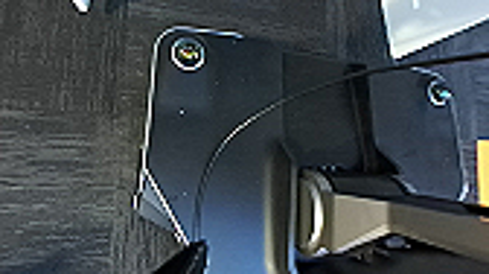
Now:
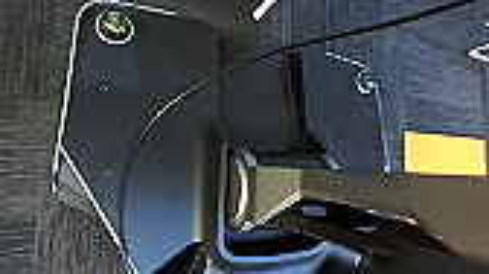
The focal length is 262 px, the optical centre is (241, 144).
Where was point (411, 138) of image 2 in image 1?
[484, 148]
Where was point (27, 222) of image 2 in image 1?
[104, 228]
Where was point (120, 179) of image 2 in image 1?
[196, 199]
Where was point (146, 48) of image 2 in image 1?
[216, 71]
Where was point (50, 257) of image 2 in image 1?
[124, 261]
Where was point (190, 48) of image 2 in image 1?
[257, 68]
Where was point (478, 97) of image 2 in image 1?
out of view
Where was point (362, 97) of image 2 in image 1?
[435, 109]
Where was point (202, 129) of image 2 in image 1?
[269, 149]
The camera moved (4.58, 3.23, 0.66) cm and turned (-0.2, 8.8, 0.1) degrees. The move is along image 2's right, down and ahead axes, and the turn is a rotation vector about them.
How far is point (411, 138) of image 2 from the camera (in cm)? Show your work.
Match in image 1: (484, 148)
Lens distortion: small
Without the rotation = (484, 148) rotated by (0.2, -8.8, -0.1) degrees = (418, 146)
Parallax in y = 146 - 138 = 8 px, too small to triangulate
Depth by eye ≈ 113.3 cm
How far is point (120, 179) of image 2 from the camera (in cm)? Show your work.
Match in image 1: (196, 199)
Lens distortion: small
Without the rotation = (196, 199) rotated by (0.2, -8.8, -0.1) degrees = (153, 200)
Parallax in x = 153 - 120 = 33 px
Pixels from centre = 153 - 241 = -88 px
Depth = (focal length * move right - pixels from centre * move ahead) / parallax = (262 * 4.58 - (-88) * 0.66) / 33 = (1199.96 - (-58.08)) / 33 = 1258.04 / 33 = 38.1 cm
